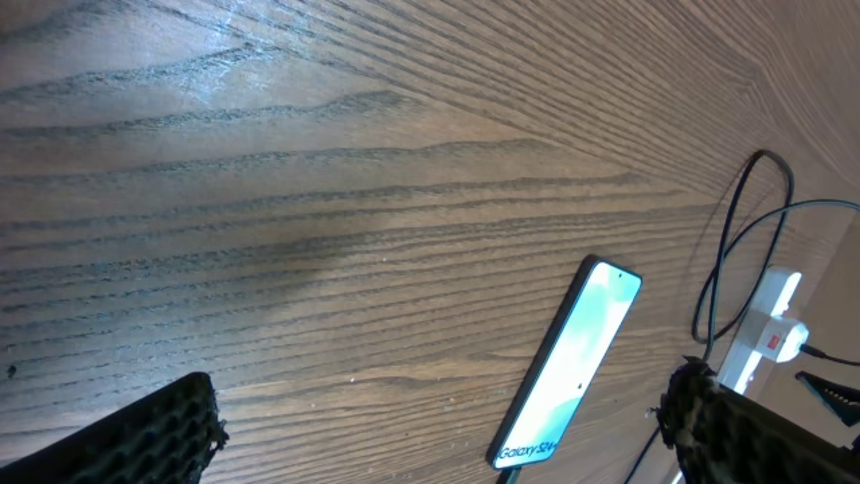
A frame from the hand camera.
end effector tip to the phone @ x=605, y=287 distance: 0.219 m
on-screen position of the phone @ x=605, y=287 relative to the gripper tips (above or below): above
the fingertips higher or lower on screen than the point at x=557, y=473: higher
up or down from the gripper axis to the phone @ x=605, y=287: down
